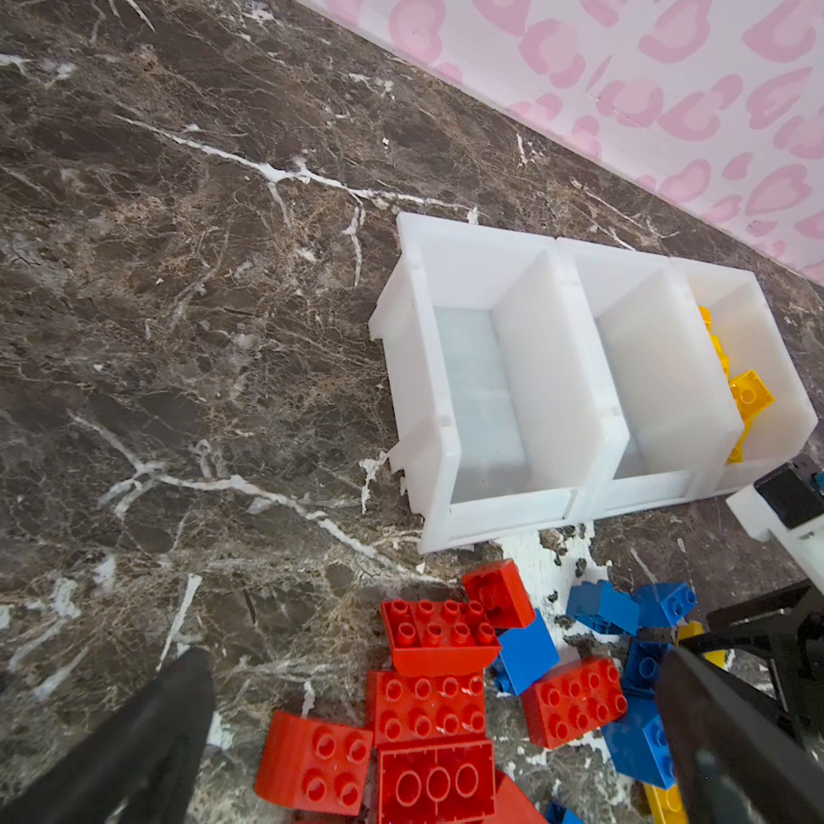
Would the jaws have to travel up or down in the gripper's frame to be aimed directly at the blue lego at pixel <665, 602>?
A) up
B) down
B) down
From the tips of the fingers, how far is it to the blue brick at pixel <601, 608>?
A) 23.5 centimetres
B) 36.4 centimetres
A) 23.5 centimetres
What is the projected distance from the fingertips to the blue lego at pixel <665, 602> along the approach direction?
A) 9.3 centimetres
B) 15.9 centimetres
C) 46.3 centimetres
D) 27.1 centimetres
B) 15.9 centimetres
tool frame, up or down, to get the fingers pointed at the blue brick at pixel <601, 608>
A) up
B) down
B) down
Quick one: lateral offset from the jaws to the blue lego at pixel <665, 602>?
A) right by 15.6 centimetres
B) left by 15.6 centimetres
A) right by 15.6 centimetres
